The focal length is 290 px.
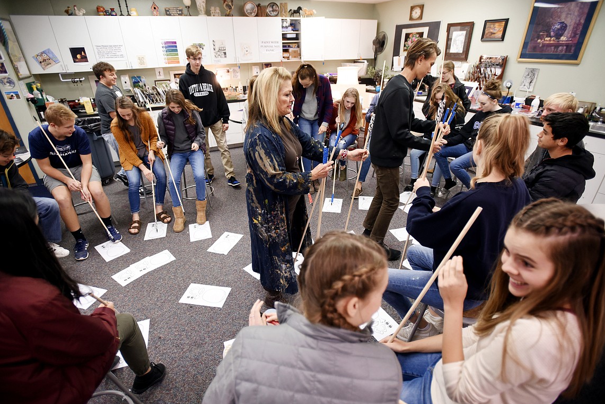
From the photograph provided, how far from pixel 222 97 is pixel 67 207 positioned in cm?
216

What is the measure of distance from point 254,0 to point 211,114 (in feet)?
10.3

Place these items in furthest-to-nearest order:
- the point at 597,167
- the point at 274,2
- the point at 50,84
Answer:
1. the point at 274,2
2. the point at 50,84
3. the point at 597,167

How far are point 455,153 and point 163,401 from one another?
140 inches

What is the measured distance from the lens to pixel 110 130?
359 centimetres

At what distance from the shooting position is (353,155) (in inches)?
82.9

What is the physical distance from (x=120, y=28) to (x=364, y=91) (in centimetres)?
430

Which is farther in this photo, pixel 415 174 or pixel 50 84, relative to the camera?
pixel 50 84

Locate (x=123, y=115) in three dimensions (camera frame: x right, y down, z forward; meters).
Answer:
(-1.78, -0.86, 2.90)

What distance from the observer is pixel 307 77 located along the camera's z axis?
10.5 ft

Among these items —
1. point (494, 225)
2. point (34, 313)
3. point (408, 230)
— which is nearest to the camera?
point (34, 313)

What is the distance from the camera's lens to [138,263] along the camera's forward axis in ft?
8.41

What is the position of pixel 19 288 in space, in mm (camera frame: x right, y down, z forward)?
(-851, 260, 874)

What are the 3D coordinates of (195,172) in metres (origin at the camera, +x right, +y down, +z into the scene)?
(-1.15, -0.32, 3.15)

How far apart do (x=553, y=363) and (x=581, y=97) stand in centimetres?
465

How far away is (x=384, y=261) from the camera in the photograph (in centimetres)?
78

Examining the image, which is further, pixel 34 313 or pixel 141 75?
pixel 141 75

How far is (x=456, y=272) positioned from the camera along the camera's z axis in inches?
37.3

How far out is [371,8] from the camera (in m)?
6.74

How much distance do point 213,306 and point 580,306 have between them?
199 cm

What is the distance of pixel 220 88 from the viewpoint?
3781mm

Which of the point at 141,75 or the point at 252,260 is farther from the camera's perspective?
the point at 141,75

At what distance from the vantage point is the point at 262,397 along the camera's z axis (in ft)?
2.21
